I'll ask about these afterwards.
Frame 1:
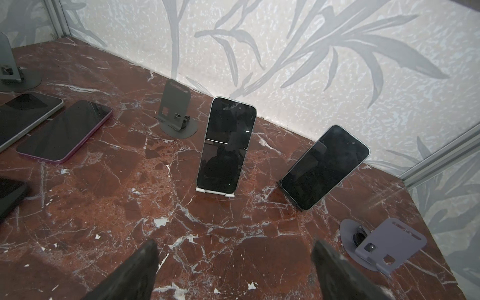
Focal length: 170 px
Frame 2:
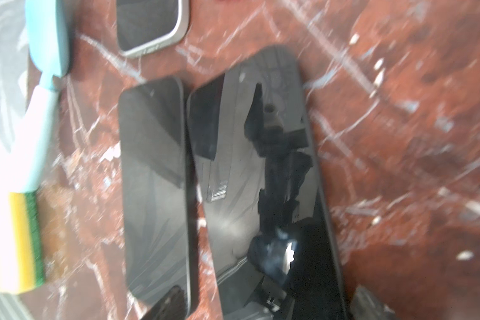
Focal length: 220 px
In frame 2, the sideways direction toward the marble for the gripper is right.
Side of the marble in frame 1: left.
